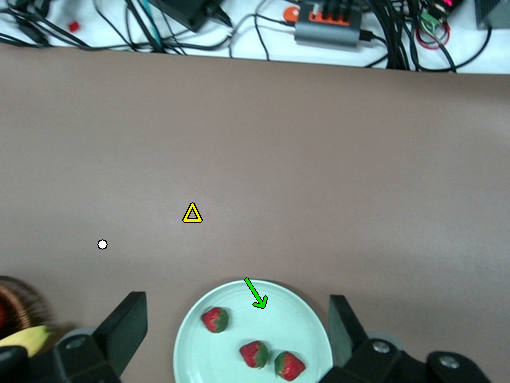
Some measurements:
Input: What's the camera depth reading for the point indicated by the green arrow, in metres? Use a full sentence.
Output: By my estimate, the point indicated by the green arrow is 0.411 m from the camera.
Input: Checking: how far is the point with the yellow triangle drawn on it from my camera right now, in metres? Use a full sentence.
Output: By my estimate, the point with the yellow triangle drawn on it is 0.443 m from the camera.
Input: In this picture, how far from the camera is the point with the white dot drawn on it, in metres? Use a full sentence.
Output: The point with the white dot drawn on it is at a depth of 0.450 m.
